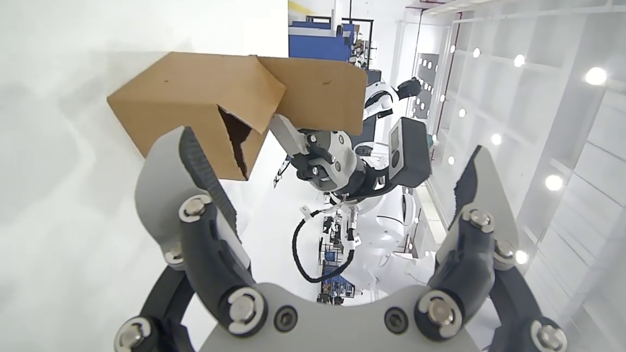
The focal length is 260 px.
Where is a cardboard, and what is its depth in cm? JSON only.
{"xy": [229, 98], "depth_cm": 18.1}
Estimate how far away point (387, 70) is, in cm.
728.8
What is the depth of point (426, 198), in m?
7.542
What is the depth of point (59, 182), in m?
0.143
